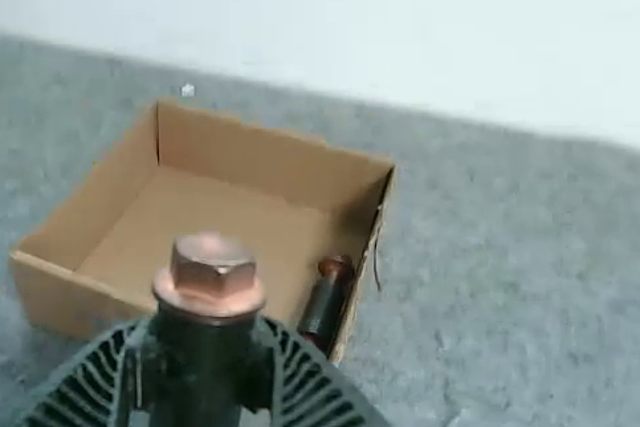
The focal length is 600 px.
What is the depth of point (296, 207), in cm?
37.8
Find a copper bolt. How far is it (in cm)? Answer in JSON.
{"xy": [210, 280], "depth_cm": 9.9}
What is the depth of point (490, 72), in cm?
43.6
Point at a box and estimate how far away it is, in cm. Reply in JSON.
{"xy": [188, 170], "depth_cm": 39.6}
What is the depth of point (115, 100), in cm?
46.9
